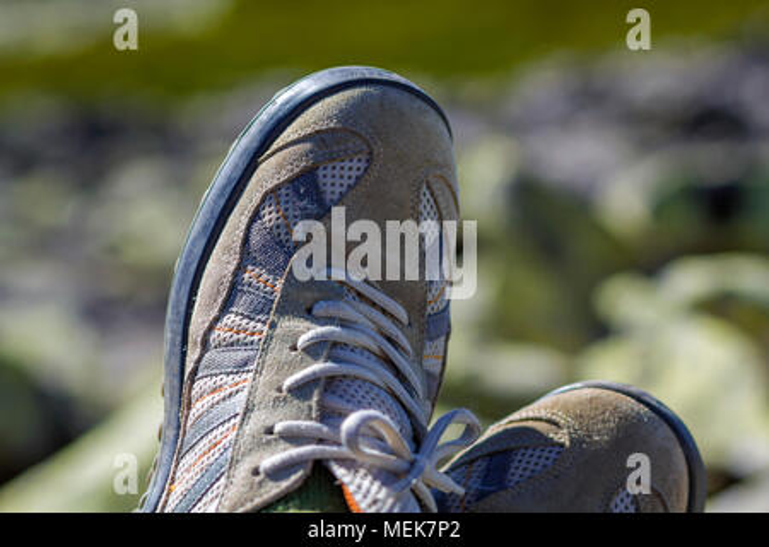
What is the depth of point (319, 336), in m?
1.484
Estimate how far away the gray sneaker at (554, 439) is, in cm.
145.7
